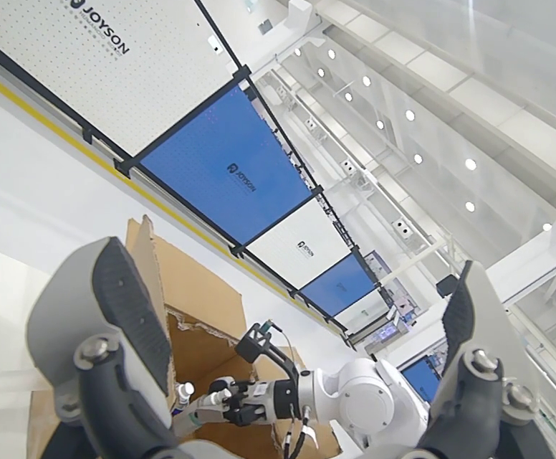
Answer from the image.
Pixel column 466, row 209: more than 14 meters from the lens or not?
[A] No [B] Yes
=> A
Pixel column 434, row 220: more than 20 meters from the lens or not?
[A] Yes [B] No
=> B
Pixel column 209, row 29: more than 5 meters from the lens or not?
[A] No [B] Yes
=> A
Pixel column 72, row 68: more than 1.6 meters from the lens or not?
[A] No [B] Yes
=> B
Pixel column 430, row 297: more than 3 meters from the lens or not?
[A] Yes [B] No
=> A
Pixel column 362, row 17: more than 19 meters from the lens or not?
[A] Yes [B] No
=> B
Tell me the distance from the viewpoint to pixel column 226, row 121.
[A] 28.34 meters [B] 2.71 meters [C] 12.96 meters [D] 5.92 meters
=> B
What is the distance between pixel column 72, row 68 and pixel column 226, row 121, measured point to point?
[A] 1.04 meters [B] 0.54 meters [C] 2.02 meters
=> A
